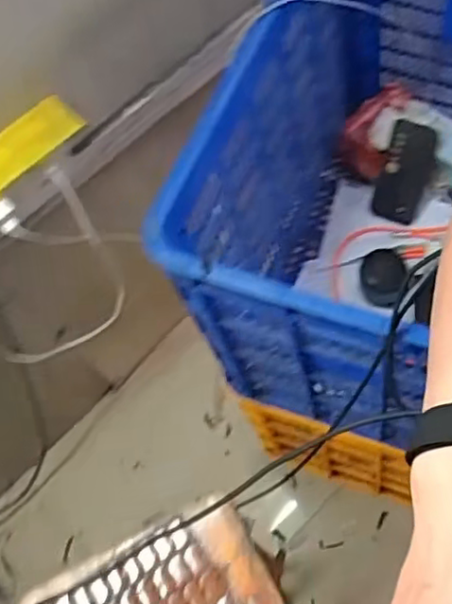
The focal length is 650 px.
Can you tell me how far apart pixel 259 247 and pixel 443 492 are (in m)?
0.664

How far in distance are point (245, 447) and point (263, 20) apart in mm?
807

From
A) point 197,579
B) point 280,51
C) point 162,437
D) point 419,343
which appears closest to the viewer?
point 419,343

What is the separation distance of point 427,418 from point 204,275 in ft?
1.164

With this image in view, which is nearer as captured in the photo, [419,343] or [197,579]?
[419,343]

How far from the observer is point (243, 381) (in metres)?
0.905

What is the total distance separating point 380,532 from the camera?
1158mm

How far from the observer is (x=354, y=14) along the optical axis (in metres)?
0.906

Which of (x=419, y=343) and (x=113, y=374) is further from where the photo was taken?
(x=113, y=374)

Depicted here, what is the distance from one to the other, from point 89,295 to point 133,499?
409 mm

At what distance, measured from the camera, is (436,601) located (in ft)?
0.882

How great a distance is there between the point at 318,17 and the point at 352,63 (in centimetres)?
18.1

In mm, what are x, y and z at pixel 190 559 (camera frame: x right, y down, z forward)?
(-34, 258, 635)

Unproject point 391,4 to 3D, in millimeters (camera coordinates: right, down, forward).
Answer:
(242, -416, 954)

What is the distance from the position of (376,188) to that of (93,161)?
417 millimetres

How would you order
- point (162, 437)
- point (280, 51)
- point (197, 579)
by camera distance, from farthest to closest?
point (162, 437) → point (280, 51) → point (197, 579)

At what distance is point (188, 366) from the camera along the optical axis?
1.352 m

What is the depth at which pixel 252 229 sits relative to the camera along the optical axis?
35.44 inches

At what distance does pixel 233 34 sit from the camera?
1.076 meters

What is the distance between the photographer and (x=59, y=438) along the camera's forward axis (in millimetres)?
1330

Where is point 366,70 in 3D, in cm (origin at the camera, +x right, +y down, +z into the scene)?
(22.9, -35.8, 105.4)

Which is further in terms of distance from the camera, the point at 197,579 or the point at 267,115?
the point at 267,115

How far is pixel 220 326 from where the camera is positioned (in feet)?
2.461
